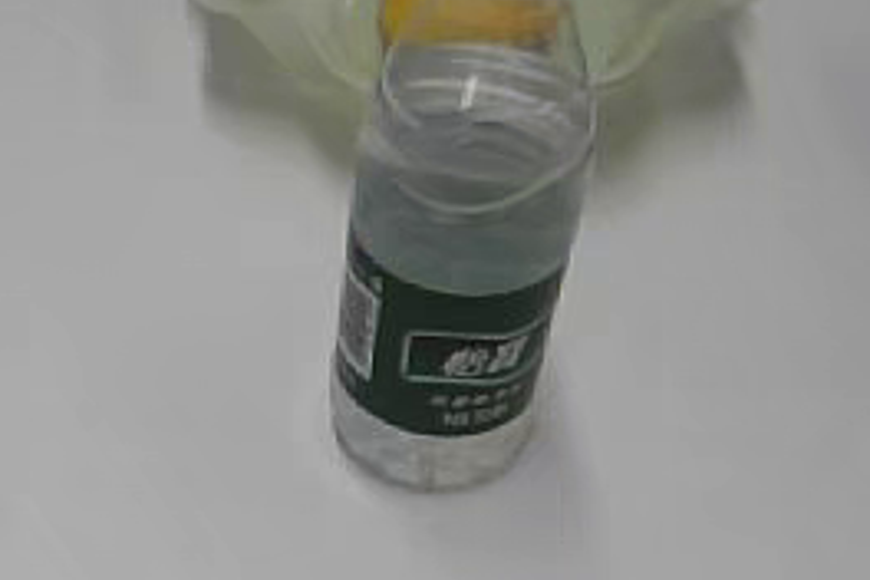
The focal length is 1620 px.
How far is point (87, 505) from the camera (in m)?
0.45
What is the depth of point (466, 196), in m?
0.38
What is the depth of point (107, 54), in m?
0.59
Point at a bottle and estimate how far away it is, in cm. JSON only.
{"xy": [479, 126], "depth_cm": 36.8}
